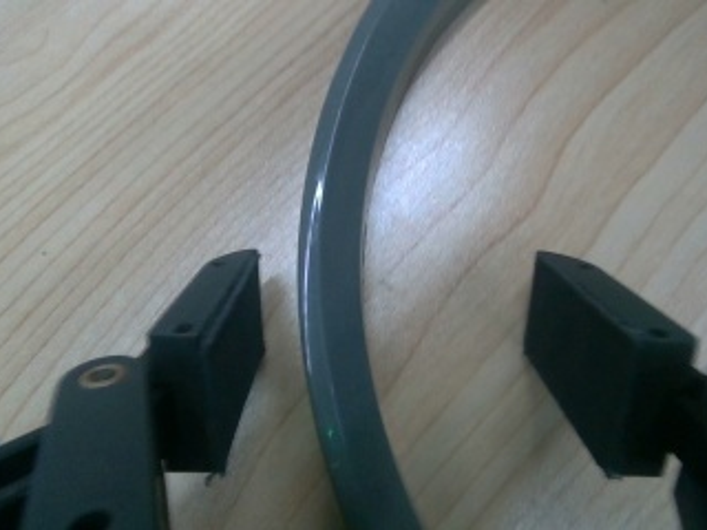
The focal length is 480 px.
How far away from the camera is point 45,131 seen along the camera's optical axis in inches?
4.91

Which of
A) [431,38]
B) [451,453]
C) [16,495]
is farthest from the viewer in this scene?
[431,38]

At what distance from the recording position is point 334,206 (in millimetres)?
97

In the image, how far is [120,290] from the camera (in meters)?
0.114

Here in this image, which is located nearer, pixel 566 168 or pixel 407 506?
pixel 407 506

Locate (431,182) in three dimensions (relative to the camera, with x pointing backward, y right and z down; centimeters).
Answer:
(-11.8, 1.9, -2.0)

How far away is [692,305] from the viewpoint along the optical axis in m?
0.108

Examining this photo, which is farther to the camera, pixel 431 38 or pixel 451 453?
pixel 431 38

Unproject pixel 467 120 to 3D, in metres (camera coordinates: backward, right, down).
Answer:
(-0.121, 0.029, -0.037)

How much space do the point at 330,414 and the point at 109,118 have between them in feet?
0.316

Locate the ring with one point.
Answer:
(334, 332)

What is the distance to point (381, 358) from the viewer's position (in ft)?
0.356

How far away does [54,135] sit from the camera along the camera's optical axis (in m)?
0.124

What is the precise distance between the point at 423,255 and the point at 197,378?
63 mm

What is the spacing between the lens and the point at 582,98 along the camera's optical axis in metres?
0.121

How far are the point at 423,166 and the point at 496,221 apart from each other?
0.88 inches

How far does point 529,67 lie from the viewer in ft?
0.405

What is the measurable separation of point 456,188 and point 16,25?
129mm
